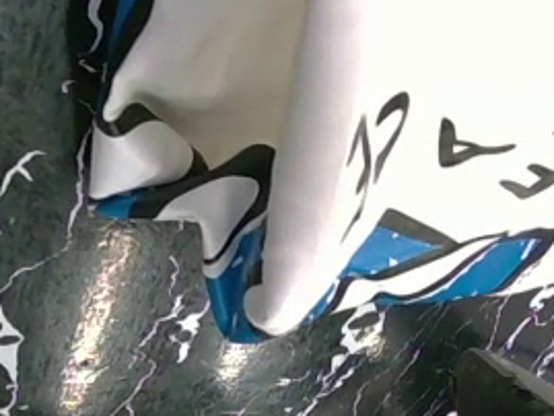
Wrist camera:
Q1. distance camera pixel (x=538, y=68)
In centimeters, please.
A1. 21.0

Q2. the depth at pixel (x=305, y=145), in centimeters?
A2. 14.7

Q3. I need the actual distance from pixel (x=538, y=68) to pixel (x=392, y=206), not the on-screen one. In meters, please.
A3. 0.054

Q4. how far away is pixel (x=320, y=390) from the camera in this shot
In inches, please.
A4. 14.5

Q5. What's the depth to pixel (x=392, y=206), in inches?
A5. 9.2

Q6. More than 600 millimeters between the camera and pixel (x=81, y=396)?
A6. No.

